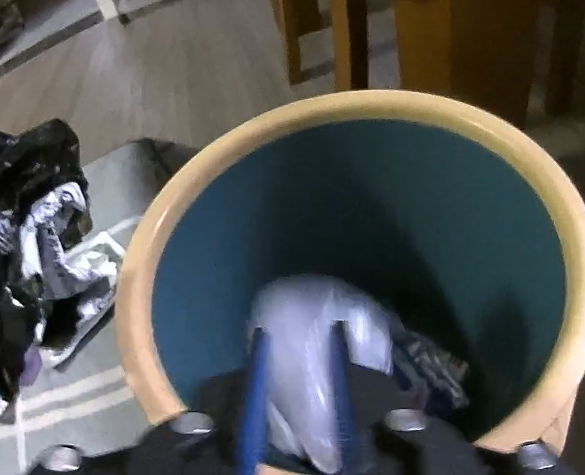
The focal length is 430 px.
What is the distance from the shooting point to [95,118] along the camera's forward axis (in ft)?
3.032

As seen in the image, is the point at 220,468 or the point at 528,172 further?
the point at 528,172

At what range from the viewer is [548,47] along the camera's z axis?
731mm

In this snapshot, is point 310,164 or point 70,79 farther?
point 70,79

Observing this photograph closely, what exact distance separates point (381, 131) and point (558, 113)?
509 mm

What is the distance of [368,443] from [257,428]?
2.2 cm

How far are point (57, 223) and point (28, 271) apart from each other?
26 millimetres

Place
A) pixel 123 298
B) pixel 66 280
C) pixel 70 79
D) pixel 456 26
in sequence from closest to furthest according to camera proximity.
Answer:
pixel 66 280, pixel 123 298, pixel 456 26, pixel 70 79

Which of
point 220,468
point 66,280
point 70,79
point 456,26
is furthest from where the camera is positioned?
point 70,79

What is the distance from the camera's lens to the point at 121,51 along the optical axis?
115.8 centimetres

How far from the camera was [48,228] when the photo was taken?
0.112 m

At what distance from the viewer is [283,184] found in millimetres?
317

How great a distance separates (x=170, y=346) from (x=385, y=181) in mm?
198

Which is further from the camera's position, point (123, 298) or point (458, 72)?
point (458, 72)

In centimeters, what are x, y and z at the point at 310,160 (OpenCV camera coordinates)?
(1.3, -5.6, 31.0)

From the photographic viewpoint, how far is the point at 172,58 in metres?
1.018

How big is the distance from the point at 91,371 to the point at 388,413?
0.214 m

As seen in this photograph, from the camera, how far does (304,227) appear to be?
35.0cm

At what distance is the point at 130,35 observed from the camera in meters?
1.235

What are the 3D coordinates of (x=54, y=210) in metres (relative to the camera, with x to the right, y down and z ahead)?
(-0.072, -0.008, 0.116)

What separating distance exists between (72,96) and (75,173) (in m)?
1.131

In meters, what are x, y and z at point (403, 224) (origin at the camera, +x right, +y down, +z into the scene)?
(0.093, -0.011, 0.352)

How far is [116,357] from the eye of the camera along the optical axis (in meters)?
0.236
